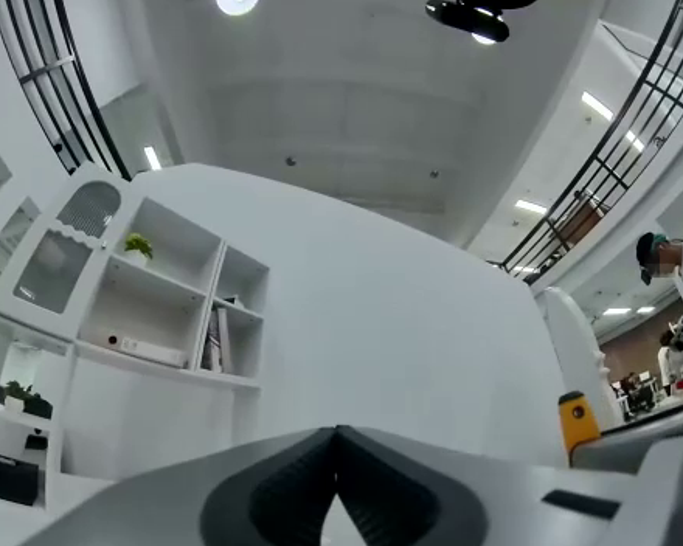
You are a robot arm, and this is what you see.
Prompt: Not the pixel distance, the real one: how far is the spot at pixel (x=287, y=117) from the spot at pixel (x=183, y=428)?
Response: 5.10 m

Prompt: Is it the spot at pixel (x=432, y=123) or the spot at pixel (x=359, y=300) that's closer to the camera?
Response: the spot at pixel (x=359, y=300)

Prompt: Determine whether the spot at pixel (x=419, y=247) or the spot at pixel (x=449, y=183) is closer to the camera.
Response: the spot at pixel (x=419, y=247)

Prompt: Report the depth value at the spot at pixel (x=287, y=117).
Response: 4.22 m

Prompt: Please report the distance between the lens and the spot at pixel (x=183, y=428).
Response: 0.87 m

